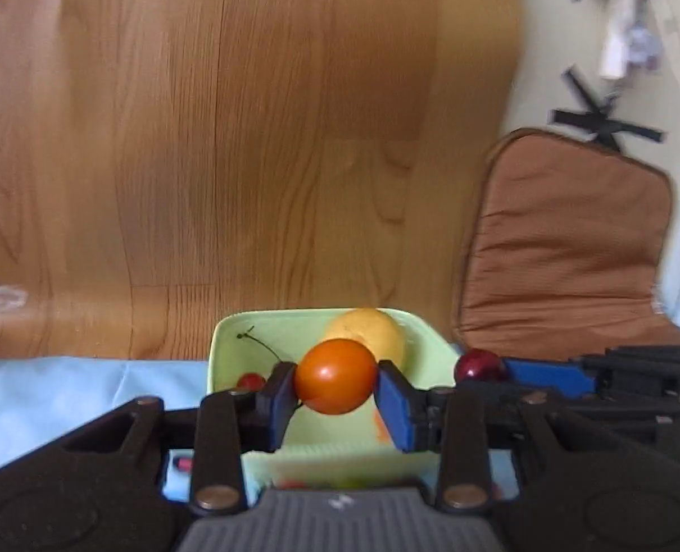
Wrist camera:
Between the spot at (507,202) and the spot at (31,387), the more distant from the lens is the spot at (507,202).
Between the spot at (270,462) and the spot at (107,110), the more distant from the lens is the spot at (107,110).
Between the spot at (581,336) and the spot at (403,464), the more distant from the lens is the spot at (581,336).
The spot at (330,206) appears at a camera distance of 369 millimeters.
